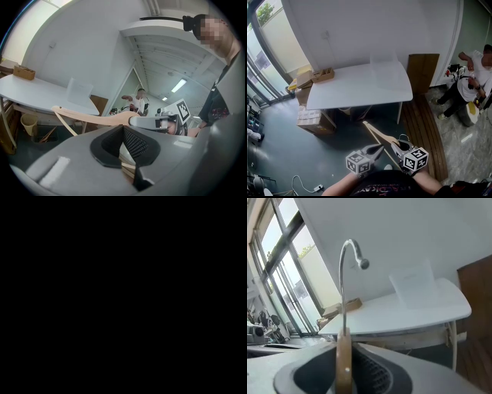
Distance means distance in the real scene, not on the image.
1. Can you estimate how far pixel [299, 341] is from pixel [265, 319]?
166cm
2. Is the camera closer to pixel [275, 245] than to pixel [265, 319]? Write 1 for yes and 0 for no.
1
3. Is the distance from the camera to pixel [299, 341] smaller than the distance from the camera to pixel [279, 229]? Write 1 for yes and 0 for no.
0
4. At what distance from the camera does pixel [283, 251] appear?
196cm
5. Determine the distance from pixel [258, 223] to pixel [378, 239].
476cm
